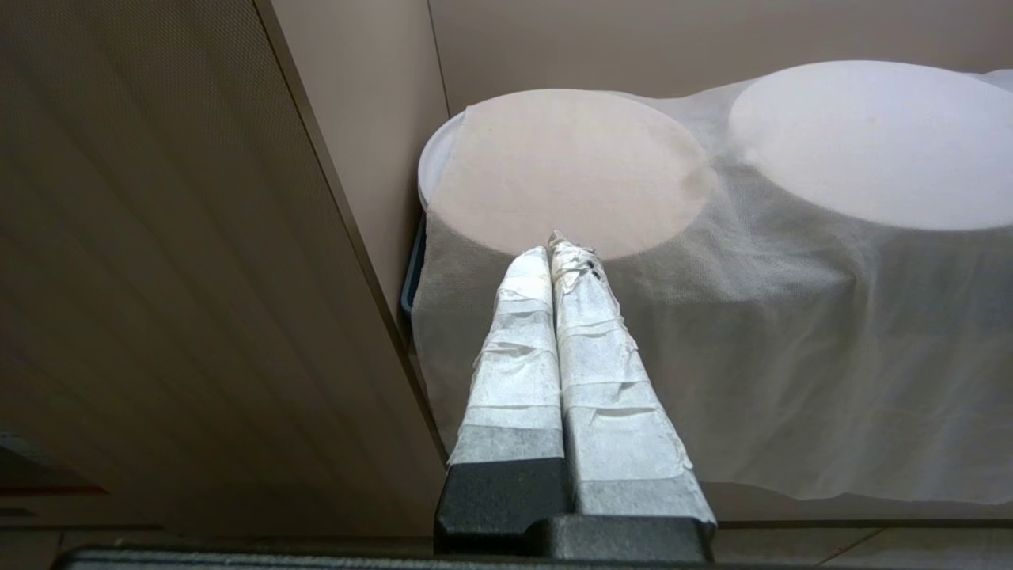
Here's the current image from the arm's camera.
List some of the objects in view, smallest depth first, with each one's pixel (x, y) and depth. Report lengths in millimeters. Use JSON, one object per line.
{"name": "sheer white cloth", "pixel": [834, 317], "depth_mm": 367}
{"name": "dark blue plastic container", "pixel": [411, 284], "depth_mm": 383}

